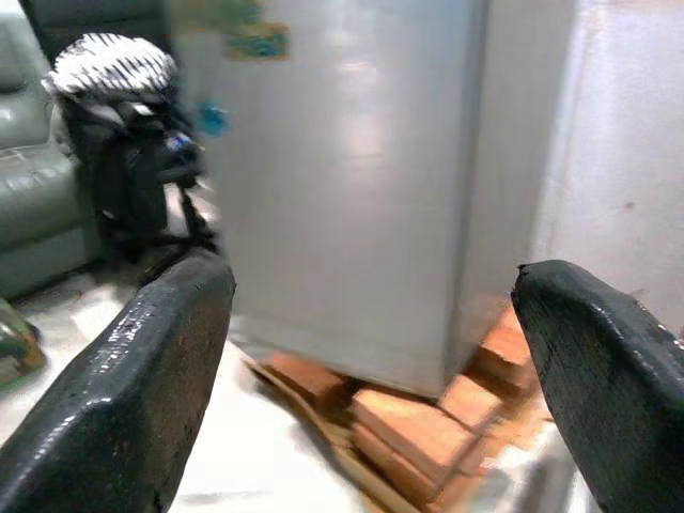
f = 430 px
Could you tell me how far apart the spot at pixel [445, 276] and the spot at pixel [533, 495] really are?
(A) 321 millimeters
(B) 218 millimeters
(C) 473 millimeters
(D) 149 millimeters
C
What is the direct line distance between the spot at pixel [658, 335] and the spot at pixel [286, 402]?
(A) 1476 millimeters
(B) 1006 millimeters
B
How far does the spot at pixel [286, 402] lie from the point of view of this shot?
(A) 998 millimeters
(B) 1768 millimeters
A
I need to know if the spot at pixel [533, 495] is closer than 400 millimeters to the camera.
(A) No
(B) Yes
A
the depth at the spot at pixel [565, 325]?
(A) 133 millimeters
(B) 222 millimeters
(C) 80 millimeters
C
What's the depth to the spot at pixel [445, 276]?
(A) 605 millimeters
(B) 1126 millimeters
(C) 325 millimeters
A
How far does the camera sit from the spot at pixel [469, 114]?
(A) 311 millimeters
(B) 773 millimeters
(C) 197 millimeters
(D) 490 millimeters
D
